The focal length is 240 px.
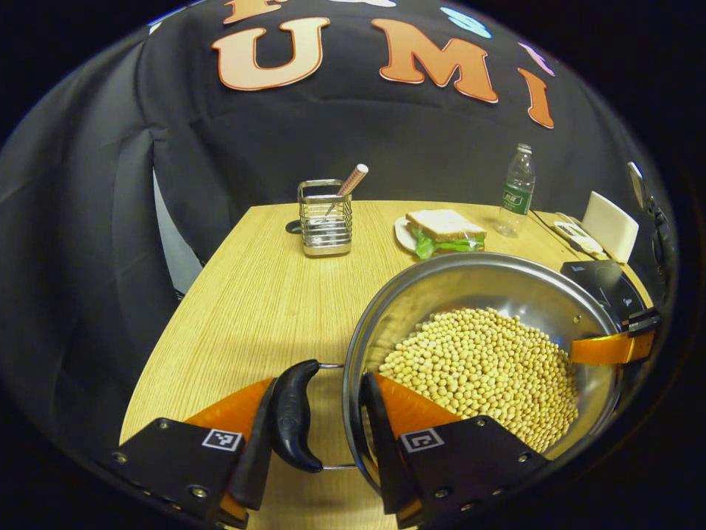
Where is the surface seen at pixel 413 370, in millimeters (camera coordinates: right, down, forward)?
(52, 96, 167)

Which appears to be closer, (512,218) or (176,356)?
(176,356)

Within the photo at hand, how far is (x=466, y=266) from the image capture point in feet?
0.666

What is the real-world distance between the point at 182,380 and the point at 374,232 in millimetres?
366

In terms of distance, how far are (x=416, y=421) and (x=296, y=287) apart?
21.9 centimetres

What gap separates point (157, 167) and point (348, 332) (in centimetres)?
64.3

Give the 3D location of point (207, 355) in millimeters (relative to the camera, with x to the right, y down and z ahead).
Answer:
(-135, 99, 174)

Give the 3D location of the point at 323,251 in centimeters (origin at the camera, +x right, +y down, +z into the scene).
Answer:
(-4.0, -2.1, 31.7)

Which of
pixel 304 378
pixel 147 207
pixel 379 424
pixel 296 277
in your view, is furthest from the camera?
pixel 147 207

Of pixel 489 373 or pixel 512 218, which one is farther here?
pixel 512 218

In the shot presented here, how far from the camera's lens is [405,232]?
38.1 centimetres

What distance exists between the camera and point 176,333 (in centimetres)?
18.6

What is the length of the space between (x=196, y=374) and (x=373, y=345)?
0.528ft

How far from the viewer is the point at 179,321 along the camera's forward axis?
201 mm

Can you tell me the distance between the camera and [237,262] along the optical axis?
0.304m

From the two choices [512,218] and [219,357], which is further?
[512,218]

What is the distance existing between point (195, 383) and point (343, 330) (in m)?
0.155

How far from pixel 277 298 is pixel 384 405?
0.189 metres

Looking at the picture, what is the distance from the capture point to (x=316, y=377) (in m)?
0.175

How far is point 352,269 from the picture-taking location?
1.002 feet

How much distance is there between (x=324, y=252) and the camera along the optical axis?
31.8 centimetres

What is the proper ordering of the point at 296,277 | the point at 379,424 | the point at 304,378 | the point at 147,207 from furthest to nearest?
the point at 147,207 → the point at 296,277 → the point at 304,378 → the point at 379,424

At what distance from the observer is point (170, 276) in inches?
19.26
